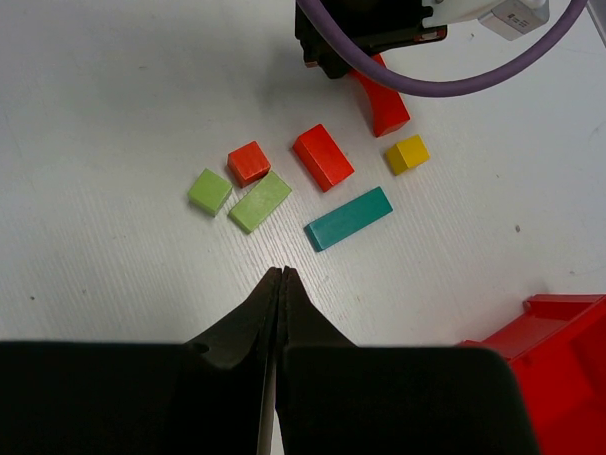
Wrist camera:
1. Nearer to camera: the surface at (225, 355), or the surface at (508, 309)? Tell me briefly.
That would be the surface at (225, 355).
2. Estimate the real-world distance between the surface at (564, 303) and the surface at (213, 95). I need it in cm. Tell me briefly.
It comes to 34.7 cm.
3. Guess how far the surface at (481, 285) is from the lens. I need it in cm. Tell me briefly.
Close to 36.6 cm.
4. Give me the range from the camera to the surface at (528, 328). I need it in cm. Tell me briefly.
Approximately 33.0 cm.
